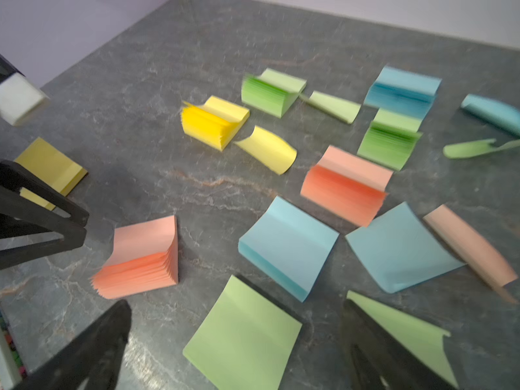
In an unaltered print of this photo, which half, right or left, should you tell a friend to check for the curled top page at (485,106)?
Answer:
right
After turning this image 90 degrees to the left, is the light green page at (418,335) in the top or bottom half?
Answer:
top
